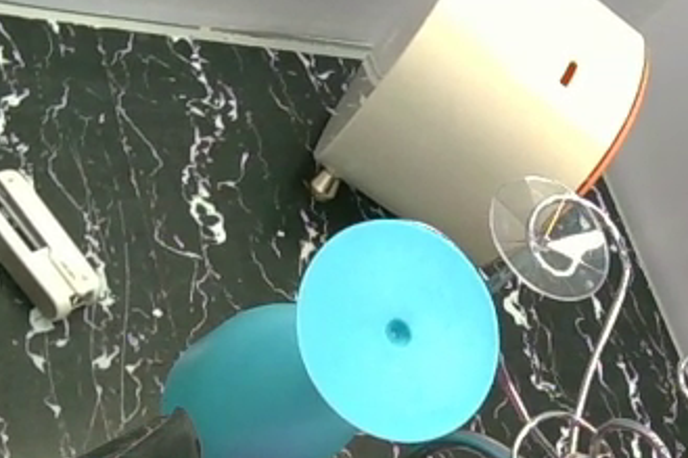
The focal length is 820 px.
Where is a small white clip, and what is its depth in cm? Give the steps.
Location: (7, 212)
Endpoints: (0, 263), (56, 221)
Apparent size = √((56 - 0)² + (263 - 221)²) = 70 px
Actual size ≈ 4.3 cm
Distance = focal length · actual size / apparent size = 820 · 4.3 / 70 = 50.4 cm
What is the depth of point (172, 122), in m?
0.668
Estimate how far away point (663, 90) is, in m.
1.010
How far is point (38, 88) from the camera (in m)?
0.609
